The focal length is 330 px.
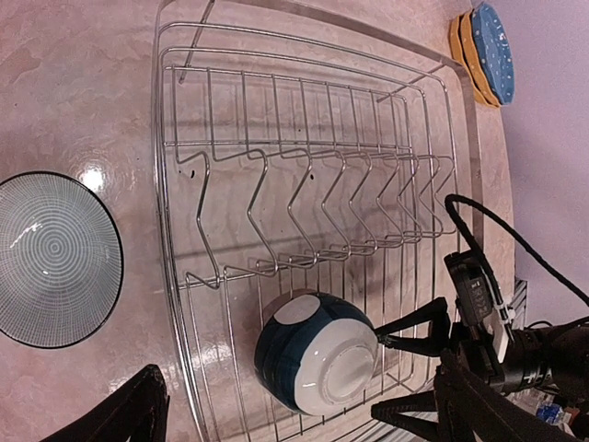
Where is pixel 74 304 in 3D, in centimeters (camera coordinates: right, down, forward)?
(-16.0, 6.0, 19.3)

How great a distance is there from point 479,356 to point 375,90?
0.31 m

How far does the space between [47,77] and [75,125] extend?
2.03 inches

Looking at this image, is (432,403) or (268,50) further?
(268,50)

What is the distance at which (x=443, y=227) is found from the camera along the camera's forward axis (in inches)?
17.45

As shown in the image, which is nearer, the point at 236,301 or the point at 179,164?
the point at 179,164

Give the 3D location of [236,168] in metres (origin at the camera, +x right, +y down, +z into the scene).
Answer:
(-0.052, -0.047, 0.282)

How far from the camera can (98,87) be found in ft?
0.70

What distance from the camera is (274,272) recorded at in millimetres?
302

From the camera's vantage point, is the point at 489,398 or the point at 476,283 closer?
the point at 489,398

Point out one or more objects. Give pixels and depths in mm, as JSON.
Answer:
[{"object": "rack", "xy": [304, 183], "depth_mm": 320}, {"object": "bowl", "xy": [318, 354], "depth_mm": 233}]

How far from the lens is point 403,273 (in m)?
0.40

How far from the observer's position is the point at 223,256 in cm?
27.9

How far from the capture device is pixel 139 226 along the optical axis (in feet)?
0.79

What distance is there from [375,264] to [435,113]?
0.813ft

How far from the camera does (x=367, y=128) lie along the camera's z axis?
0.36 metres

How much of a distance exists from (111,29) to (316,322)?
0.982 feet

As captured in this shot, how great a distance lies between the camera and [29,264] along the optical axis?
0.18 metres
